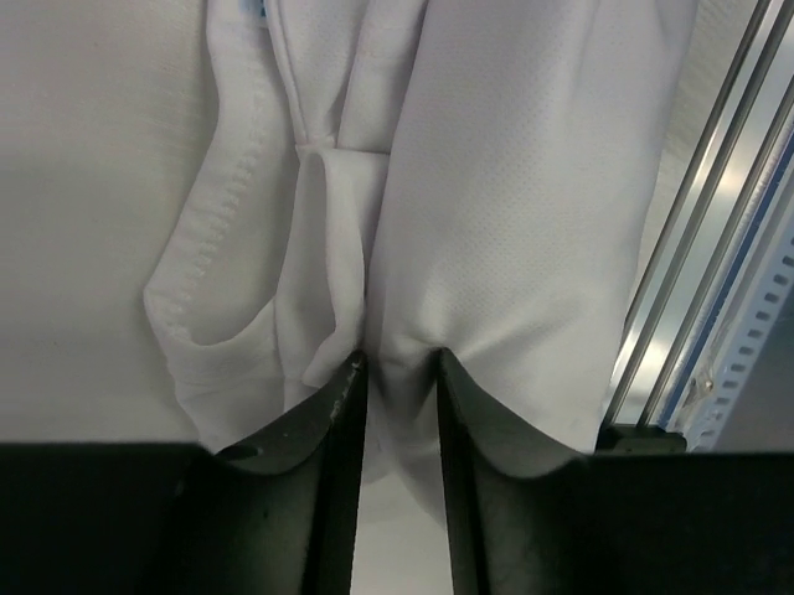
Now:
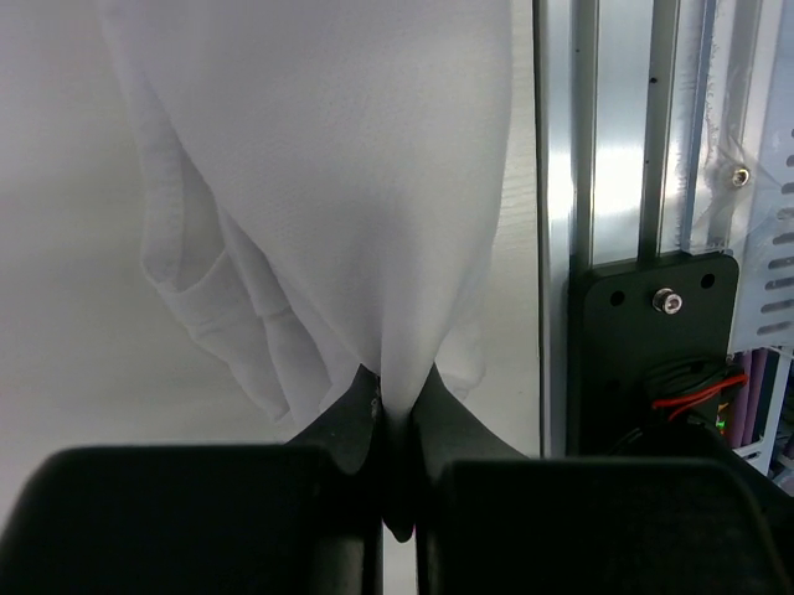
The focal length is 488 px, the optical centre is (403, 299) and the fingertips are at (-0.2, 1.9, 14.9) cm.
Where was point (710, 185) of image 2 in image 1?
[690, 387]
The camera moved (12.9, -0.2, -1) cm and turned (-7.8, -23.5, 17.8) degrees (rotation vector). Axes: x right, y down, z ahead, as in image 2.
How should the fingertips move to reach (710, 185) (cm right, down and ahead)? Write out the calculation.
In image 1: (690, 387)
Lens distortion: small
Corrected for the turn = (690, 387) rotated by (7.8, 23.5, -17.8) degrees = (1079, 170)
Disparity in x = 1079 - 710 = 369 px
Pixels from centre = 1079 - 403 = 676 px
Depth = (focal length × move right - pixels from centre × move ahead) / disparity = (488 × 12.9 - 676 × (-1)) / 369 = (6295.2 - (-676)) / 369 = 6971.2 / 369 = 18.9 cm
Right of the camera = (x - centre x) × depth / focal length = (710 - 403) × 18.9 / 488 = 11.9 cm
Down from the camera = (y - centre y) × depth / focal length = (185 - 299) × 18.9 / 488 = -4.4 cm
Offset = (right, down, depth) - fingertips = (11.9, -4.4, 18.9) - (-0.2, 1.9, 14.9) = (12.1, -6.3, 4.0) cm
Is that point where the fingertips would close? no
